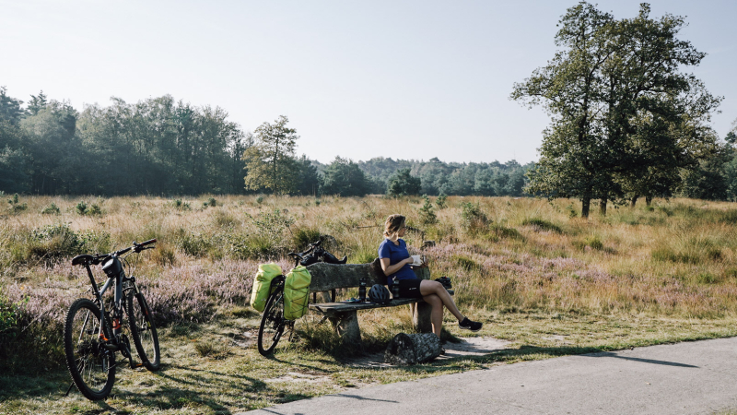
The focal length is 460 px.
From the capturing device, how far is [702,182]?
49.4 meters

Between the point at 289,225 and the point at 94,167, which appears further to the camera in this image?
the point at 94,167

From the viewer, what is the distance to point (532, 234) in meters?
15.6

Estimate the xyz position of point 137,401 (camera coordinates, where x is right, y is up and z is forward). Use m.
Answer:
(-1.87, -1.57, 3.71)

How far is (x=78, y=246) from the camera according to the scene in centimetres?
902

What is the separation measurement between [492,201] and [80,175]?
43.4 m

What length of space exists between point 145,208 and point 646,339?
64.4 ft

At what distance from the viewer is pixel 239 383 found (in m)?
4.25

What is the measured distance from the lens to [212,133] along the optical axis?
69.1 m

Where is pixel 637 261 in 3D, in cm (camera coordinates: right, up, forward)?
(709, -142, 1205)

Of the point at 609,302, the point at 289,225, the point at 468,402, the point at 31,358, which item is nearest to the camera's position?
the point at 468,402

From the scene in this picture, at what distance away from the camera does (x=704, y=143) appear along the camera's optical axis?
29.0 meters

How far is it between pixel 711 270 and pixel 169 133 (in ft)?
221

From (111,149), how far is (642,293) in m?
58.5

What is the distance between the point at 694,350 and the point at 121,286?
6.28 metres

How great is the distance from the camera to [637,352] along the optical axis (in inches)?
210

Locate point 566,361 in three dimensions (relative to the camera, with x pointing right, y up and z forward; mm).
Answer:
(2110, -1647, 4887)

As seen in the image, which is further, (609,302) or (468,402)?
(609,302)

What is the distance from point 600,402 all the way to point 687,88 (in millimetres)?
22457

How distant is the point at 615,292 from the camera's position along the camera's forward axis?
9.32 metres

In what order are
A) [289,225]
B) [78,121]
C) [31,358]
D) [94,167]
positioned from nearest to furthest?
[31,358], [289,225], [94,167], [78,121]

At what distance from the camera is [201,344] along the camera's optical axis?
5.39 m

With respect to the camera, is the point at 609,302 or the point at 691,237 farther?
the point at 691,237
